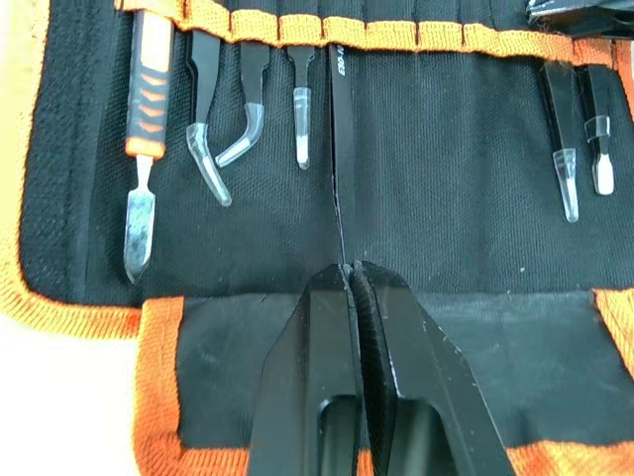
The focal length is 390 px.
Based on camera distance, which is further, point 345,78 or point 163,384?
point 345,78

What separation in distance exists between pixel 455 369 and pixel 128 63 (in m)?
0.118

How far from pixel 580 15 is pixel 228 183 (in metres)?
0.137

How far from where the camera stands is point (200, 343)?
106 millimetres

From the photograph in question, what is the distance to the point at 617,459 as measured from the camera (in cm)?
10.8

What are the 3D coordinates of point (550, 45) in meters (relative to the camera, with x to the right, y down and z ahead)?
(0.086, -0.070, 0.141)

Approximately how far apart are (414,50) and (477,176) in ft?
0.158

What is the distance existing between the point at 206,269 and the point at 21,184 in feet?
0.174

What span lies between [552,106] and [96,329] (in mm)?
166

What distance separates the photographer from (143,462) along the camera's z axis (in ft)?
0.317

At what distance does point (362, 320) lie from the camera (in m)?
0.080

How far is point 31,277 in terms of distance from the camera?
10.1cm

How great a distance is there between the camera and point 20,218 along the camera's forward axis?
0.102 meters

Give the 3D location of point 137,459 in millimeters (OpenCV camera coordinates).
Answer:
(-45, 56, 97)

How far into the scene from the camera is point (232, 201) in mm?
120

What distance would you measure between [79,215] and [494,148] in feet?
0.429

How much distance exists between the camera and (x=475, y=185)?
5.11 inches

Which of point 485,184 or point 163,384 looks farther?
point 485,184

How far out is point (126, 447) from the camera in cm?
10.2

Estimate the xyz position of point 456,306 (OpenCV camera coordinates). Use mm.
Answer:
(45, 23, 125)
